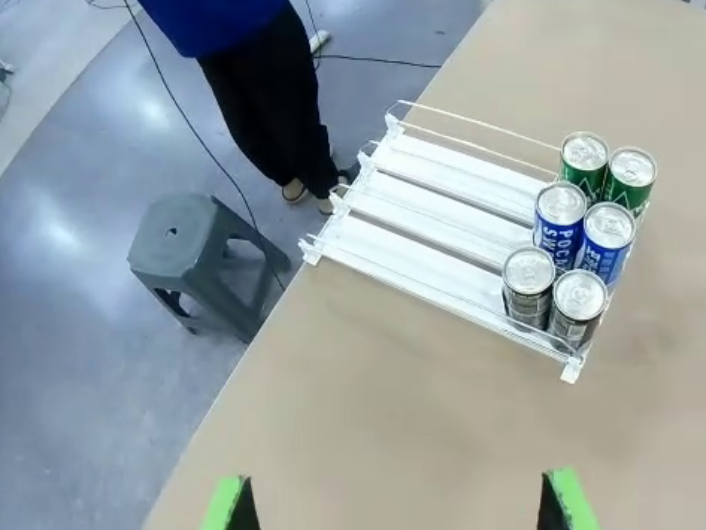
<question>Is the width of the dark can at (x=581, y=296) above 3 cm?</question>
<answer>Yes.</answer>
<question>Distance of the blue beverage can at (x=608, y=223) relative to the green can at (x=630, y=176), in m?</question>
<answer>0.064 m.</answer>
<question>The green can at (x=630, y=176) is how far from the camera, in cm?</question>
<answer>50.4 cm.</answer>
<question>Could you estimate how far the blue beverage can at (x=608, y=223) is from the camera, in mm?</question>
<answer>490 mm.</answer>
